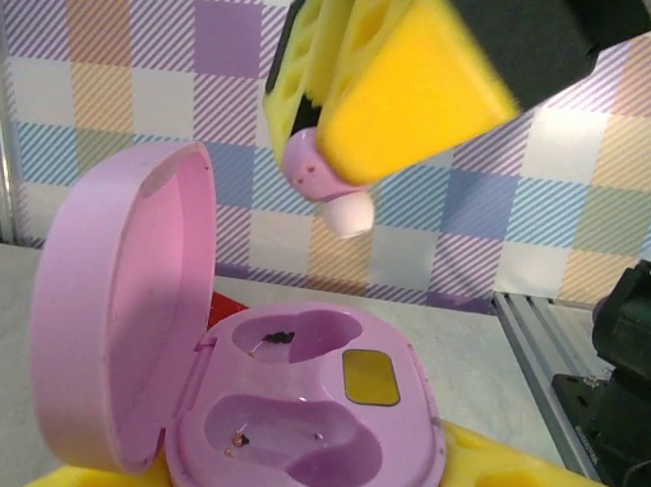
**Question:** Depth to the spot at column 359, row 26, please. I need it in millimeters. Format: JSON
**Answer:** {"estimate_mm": 110}

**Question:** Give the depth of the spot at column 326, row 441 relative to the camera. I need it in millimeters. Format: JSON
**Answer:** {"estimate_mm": 71}

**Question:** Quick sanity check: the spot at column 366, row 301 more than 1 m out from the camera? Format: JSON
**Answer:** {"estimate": false}

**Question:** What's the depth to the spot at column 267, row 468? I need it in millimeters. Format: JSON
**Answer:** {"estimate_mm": 59}

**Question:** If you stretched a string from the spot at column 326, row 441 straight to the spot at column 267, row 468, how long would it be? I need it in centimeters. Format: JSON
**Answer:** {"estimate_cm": 1.4}

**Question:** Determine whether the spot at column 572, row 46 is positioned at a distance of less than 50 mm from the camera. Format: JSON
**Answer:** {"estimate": false}

